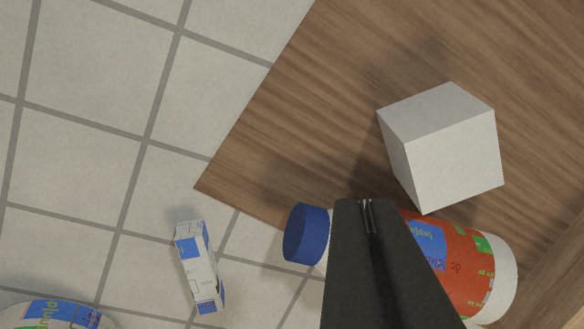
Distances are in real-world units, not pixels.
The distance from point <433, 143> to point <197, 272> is 13.9 cm.
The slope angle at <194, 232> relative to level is 89°.
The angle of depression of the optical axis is 61°.
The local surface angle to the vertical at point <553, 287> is 0°.
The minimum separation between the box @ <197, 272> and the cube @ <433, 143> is 10.7 cm.
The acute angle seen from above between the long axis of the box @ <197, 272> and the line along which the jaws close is 83°.
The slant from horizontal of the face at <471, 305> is 3°.
